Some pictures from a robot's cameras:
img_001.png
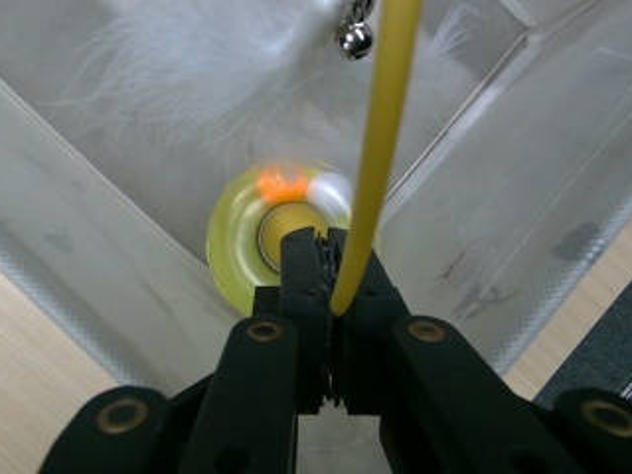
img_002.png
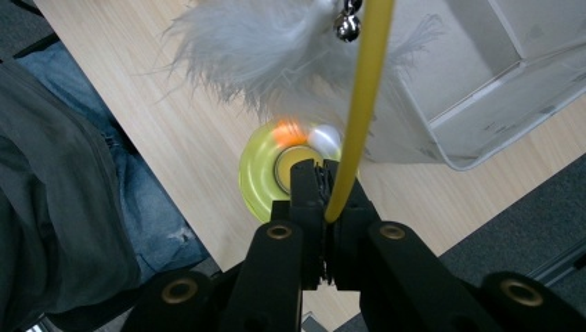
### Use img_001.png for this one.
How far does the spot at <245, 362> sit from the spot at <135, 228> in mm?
228

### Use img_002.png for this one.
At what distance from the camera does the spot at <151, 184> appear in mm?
456

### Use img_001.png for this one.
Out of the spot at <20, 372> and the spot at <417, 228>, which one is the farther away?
spot at <20, 372>

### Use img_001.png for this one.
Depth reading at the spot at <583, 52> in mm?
210

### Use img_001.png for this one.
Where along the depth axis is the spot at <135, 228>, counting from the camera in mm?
267

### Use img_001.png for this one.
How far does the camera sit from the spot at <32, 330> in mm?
277

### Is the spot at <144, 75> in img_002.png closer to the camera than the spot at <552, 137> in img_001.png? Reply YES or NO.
NO

